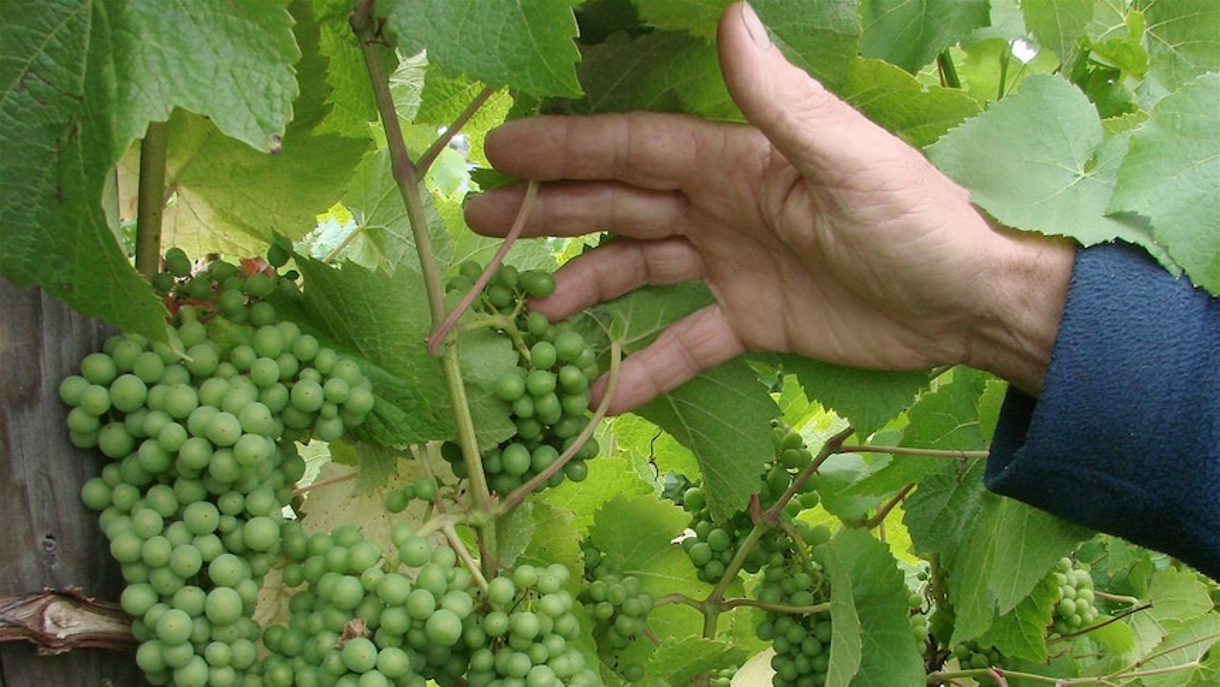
Q: distance from camera to the surface at (735, 543)?
A: 70.1 cm
Q: Estimate depth: the grape leaf located at (402, 347).
A: 53.1 cm
Q: Can you tell how far the green leaf located at (1040, 163) is from the camera?
A: 59.7 cm
Q: I want to know how far the unripe grape bunch located at (532, 381) is from the camera.
A: 54.3 cm
Q: I want to know how far the unripe grape bunch located at (532, 381) is from the grape leaf located at (402, 347).
A: 4.4 cm
